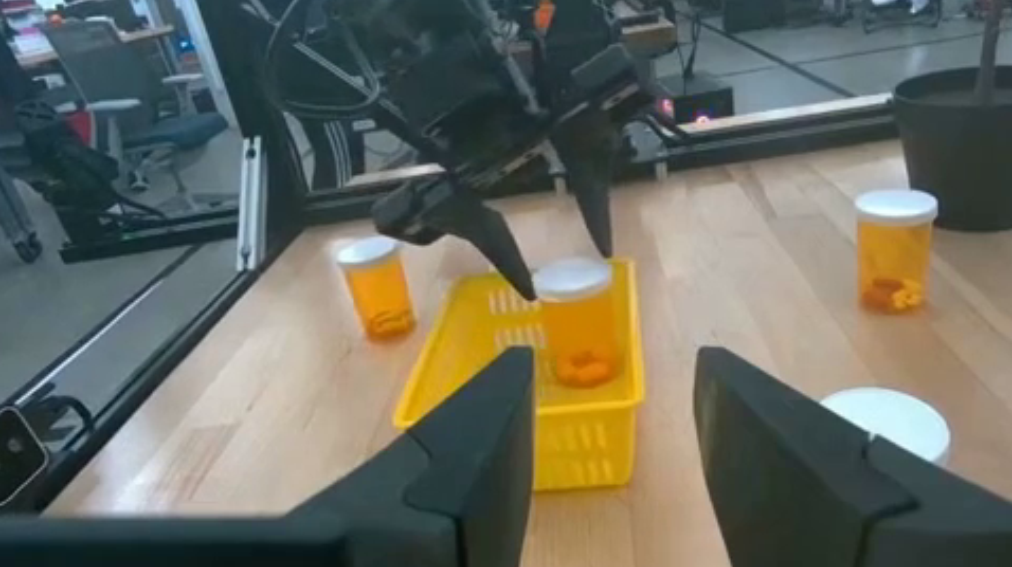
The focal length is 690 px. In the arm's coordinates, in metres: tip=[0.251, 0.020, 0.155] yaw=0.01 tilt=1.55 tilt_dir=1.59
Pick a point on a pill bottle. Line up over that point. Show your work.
Pill bottle: pixel (581, 331)
Going straight down, the gripper lands: below the image
Error right in the image ≈ -0.017 m
Error up in the image ≈ 0.254 m
Image right, in the arm's axes = (cos(yaw), sin(yaw)) = (cos(0.01), sin(0.01)) = (1.000, 0.010)
Image up, in the arm's axes = (-sin(yaw), cos(yaw)) = (-0.010, 1.000)
Move = error right × image right + error up × image up = -0.017 × (1.000, 0.010) + 0.254 × (-0.010, 1.000) = (-0.020, 0.254) m
New position = tip + move = (0.251, 0.020) + (-0.020, 0.254) = (0.231, 0.274) m
Distance to move = √((-0.020)² + 0.254²) = 0.255 m
Lined up already (within 0.02 m)? 0.255 ≥ 0.02, so no
